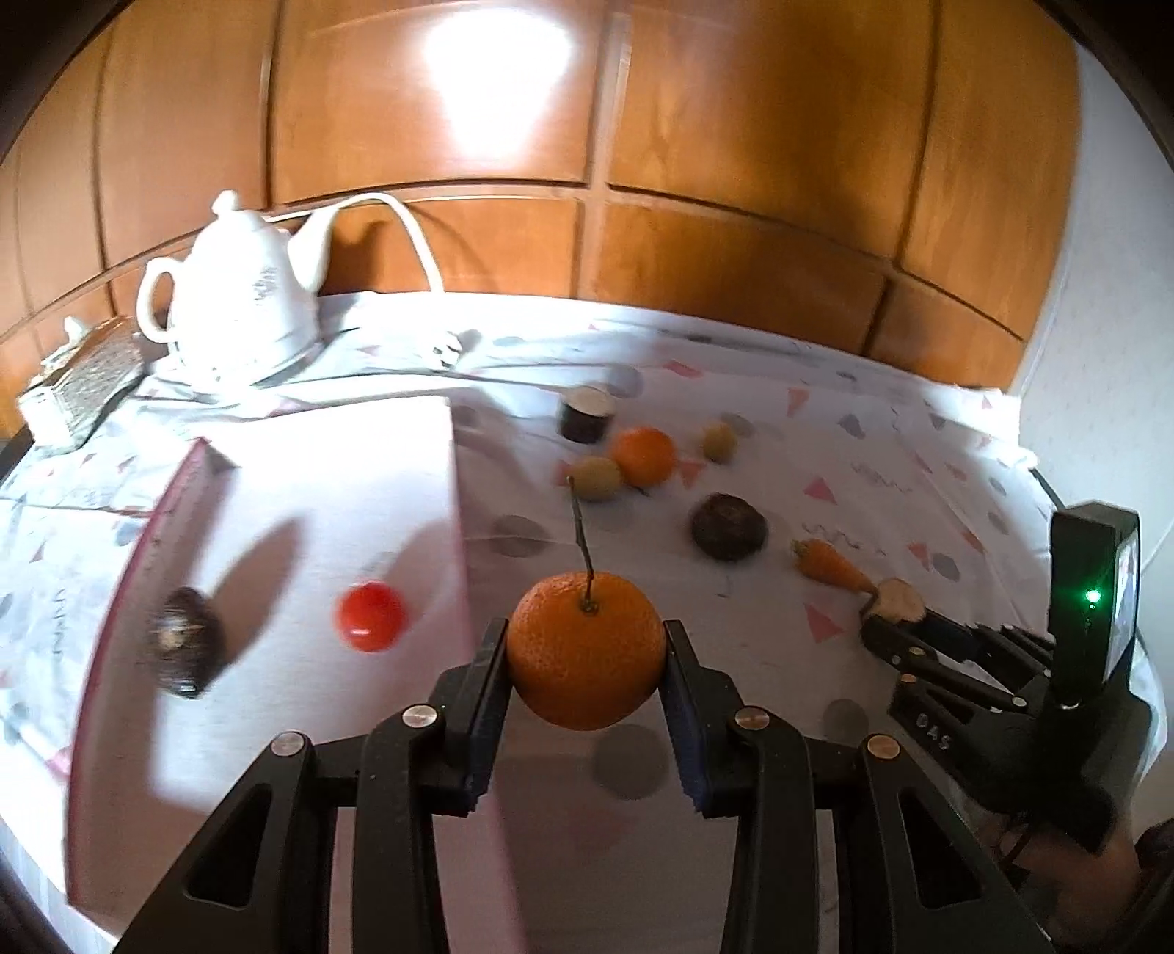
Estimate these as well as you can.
### A rangefinder aimed at the dark round beet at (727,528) accidentally measured the red tomato at (368,614) instead. Is the resulting reading for the dark round beet too high or too low? Format: JSON
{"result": "too low"}

### Which side of the red tomato at (368,614), left or right in the camera view, faces away from the dark round beet? Format: JSON
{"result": "left"}

### Which half of the picture would contain the white electric kettle, right or left, after a flip that keeps the left and right edges where they are? Format: JSON
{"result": "left"}

### Starting at the red tomato at (368,614) in the picture, which direction, left or right, leads horizontally to the dark round beet? Format: JSON
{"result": "right"}

### Which vertical edge of the frame is the closest one to the white electric kettle, right or left? Format: JSON
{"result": "left"}

